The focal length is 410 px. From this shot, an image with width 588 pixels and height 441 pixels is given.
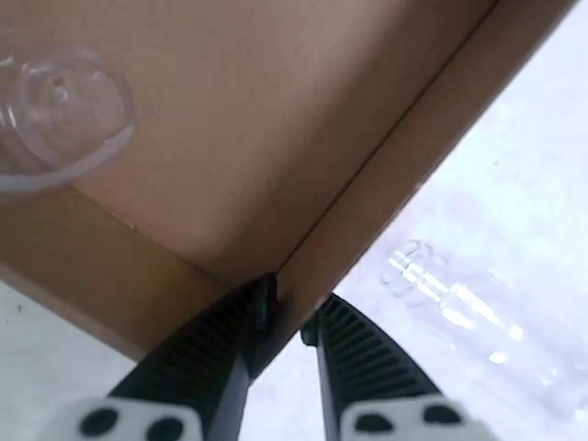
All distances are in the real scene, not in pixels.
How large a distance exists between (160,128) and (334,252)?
68 mm

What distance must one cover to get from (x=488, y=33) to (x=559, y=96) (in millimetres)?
42

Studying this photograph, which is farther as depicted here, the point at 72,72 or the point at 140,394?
the point at 72,72

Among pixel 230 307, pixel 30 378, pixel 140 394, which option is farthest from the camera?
pixel 30 378

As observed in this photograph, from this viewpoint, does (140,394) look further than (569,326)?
No

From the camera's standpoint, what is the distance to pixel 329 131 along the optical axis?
5.30 inches

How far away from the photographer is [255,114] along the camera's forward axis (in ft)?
0.438

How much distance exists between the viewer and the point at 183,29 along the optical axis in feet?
0.416

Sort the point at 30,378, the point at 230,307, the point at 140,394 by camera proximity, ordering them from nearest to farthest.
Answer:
1. the point at 140,394
2. the point at 230,307
3. the point at 30,378

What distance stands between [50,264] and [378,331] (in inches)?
3.32

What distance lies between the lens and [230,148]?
135 mm

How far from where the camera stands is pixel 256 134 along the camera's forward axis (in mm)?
135

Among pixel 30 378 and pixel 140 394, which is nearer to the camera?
pixel 140 394

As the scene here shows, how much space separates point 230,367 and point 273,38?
0.096 m

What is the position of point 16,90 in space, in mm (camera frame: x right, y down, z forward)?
(-86, -39, 124)

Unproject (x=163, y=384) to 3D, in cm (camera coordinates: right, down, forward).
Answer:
(-2.8, 3.3, 8.3)

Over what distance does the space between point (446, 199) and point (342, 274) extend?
0.060 m

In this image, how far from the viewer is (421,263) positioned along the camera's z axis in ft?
0.492

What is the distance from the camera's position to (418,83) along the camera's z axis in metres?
0.130

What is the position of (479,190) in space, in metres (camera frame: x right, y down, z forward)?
(0.062, -0.010, 0.145)

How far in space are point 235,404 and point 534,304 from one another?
0.387ft

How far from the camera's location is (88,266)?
0.111m

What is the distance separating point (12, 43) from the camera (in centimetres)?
12.2
